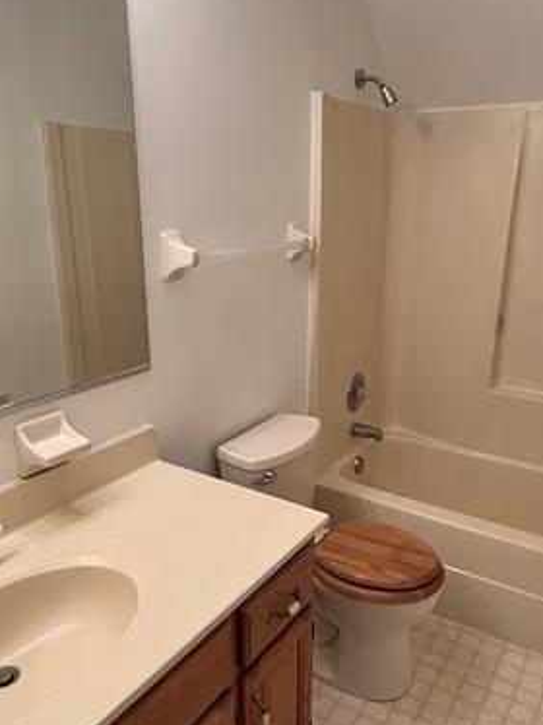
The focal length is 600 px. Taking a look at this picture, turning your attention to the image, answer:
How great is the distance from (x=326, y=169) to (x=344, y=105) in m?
0.25

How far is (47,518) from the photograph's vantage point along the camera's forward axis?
1.22 metres

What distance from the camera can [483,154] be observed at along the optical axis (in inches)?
95.2

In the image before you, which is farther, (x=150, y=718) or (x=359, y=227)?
(x=359, y=227)

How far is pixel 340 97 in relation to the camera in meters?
2.06

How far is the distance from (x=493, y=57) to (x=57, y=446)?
1994mm

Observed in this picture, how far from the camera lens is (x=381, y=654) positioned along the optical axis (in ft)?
5.73

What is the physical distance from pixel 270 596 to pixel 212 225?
936 millimetres

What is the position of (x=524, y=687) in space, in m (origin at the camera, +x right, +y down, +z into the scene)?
(0.79, 1.03, 1.82)

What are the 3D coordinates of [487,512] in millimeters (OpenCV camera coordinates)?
(960, 676, 2612)

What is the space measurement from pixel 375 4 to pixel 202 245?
122cm

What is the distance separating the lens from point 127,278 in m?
1.37

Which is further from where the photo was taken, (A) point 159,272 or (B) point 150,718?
(A) point 159,272

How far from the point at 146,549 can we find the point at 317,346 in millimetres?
1163

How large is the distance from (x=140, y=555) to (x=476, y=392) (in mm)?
1920

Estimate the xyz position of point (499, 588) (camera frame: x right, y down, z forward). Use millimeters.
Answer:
(775, 774, 1987)

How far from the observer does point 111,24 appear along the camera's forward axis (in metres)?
1.25

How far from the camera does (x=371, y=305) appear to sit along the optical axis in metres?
2.58

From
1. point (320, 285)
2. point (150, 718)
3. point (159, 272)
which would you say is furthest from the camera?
point (320, 285)

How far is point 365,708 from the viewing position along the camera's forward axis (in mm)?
1754

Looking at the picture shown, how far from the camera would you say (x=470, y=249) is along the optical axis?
2.52 m

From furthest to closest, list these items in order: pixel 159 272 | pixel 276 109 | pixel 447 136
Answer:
pixel 447 136 → pixel 276 109 → pixel 159 272

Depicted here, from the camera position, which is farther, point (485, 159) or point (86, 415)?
point (485, 159)
